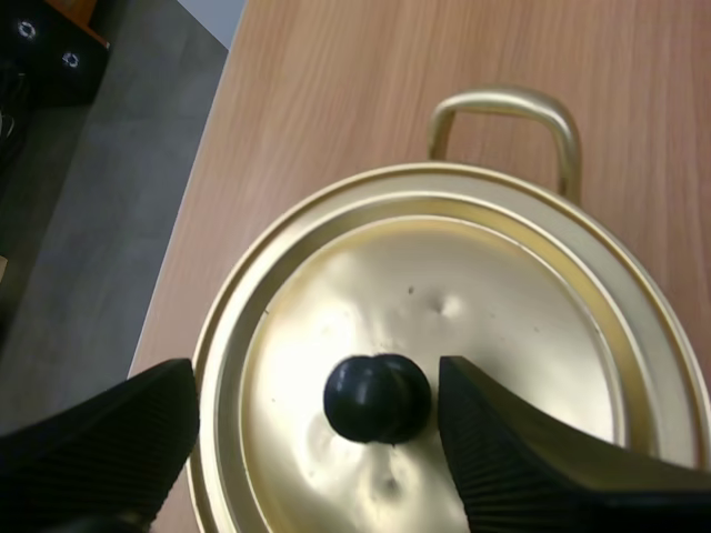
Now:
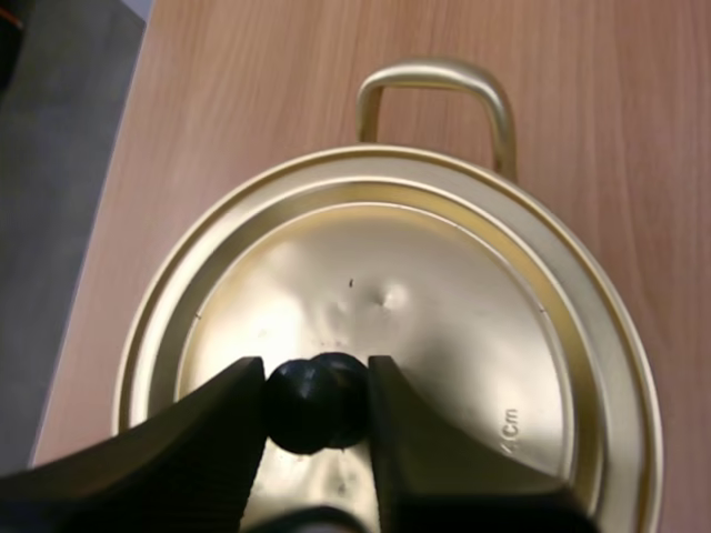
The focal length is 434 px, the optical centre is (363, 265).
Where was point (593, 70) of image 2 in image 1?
[667, 100]
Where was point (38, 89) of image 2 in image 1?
[119, 105]
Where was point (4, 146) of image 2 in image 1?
[87, 155]
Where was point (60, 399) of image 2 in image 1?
hidden
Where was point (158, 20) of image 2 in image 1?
[240, 48]
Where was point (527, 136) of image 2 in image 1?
[594, 164]
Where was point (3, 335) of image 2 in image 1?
[74, 329]
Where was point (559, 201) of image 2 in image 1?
[625, 230]
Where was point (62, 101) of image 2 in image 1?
[139, 116]
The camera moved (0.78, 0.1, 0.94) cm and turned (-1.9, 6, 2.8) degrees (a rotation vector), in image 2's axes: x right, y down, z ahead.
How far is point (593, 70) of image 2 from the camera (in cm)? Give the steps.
Match in image 1: (667, 100)
Lens distortion: small
With the camera's turn undone = (667, 100) rotated by (1.9, -6, -2.8) degrees = (599, 81)
Parallax in y = 81 - 70 = 11 px
Pixels from centre = 81 - 265 = -184 px
Depth = (focal length · move down - pixels from centre · move ahead) / parallax = (434 · 0.1 - (-184) · 0.94) / 11 = (43.4 - (-172.96)) / 11 = 216.36 / 11 = 19.7 cm
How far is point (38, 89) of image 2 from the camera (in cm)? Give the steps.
Match in image 1: (119, 105)
Lens distortion: small
With the camera's turn undone = (119, 105) rotated by (1.9, -6, -2.8) degrees = (43, 91)
Parallax in x = 43 - 38 = 5 px, too small to triangulate
Estimated depth ≈ 142.6 cm
